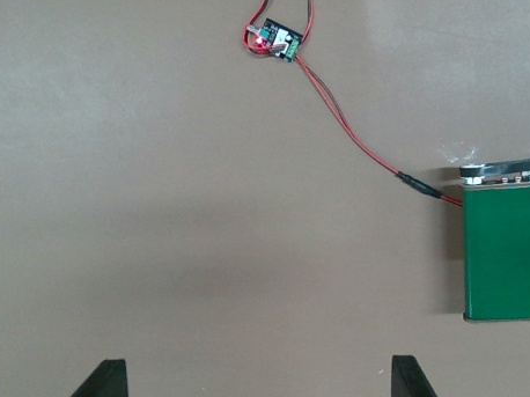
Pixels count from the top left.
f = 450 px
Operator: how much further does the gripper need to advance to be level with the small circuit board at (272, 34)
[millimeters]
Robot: 385 millimeters
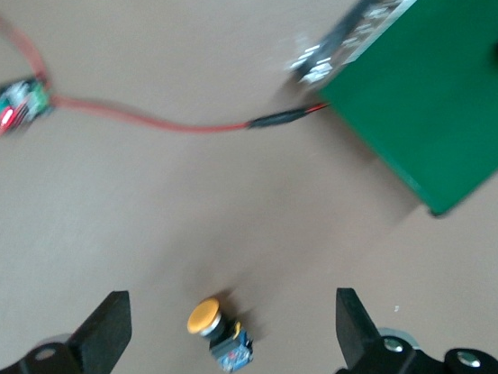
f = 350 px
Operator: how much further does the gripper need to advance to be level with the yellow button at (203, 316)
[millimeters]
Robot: 194 millimeters
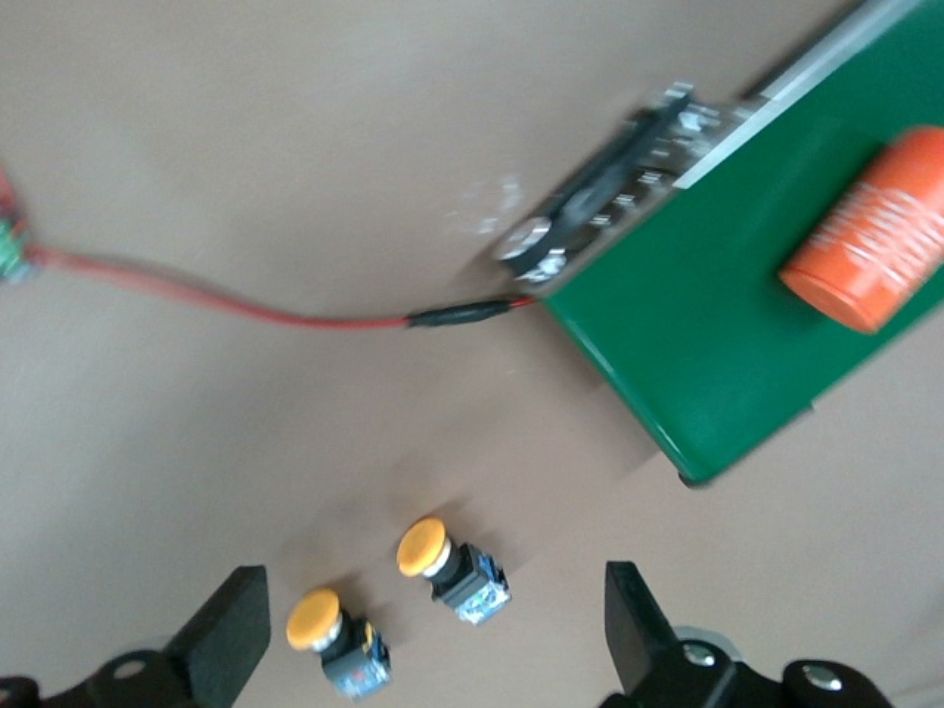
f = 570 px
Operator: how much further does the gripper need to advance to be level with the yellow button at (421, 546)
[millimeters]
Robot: 193 millimeters
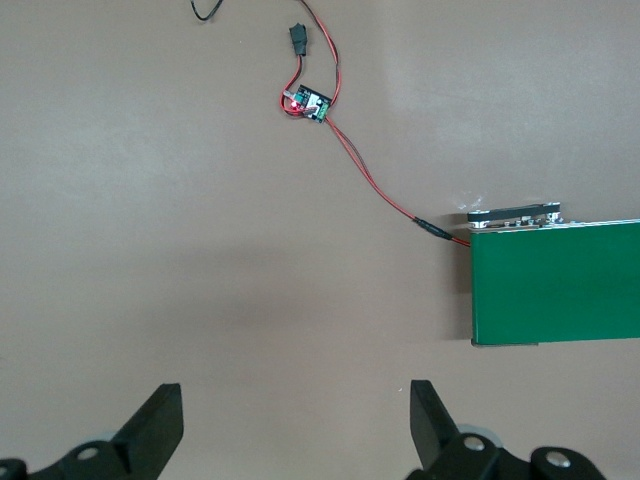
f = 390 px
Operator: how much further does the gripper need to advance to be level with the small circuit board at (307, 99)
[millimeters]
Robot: 384 millimeters
